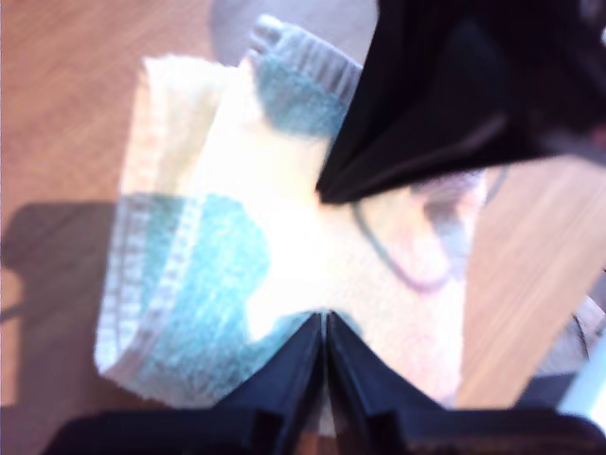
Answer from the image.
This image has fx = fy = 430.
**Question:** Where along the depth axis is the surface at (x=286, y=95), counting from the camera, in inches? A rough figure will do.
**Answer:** Its depth is about 6 in.

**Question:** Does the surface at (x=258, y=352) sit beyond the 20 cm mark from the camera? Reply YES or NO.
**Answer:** NO.

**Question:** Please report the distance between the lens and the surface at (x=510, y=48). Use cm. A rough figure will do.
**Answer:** 9 cm.

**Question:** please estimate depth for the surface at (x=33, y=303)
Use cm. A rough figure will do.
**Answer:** Its depth is about 15 cm.

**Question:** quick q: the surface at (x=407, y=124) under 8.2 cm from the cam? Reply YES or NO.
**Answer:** NO.

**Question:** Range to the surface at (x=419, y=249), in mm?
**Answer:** Looks like 162 mm.

